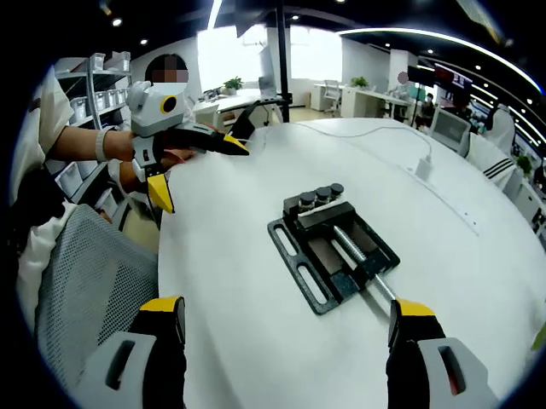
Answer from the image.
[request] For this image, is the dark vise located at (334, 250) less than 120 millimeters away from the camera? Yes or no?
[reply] No
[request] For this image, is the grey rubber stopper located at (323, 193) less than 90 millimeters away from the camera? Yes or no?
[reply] No
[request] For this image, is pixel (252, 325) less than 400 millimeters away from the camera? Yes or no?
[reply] Yes
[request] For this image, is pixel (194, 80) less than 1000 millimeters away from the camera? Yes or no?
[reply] No
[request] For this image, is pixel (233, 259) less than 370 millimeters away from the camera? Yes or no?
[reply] Yes
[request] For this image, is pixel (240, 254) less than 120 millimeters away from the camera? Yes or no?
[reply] No
